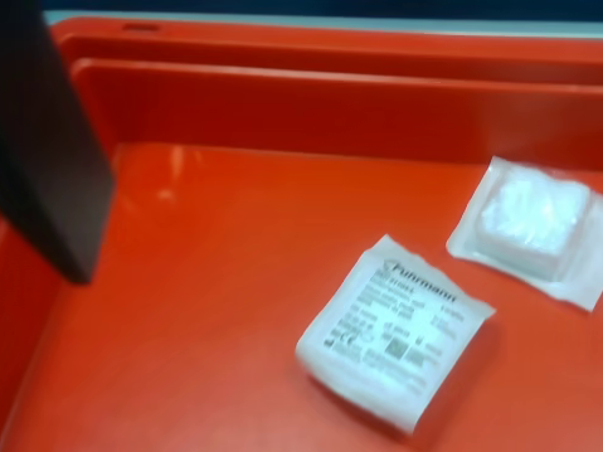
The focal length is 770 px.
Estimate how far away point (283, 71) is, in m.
0.417
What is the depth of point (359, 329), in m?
0.369
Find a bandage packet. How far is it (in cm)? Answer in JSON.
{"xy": [397, 326], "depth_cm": 36.7}
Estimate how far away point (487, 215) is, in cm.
40.7
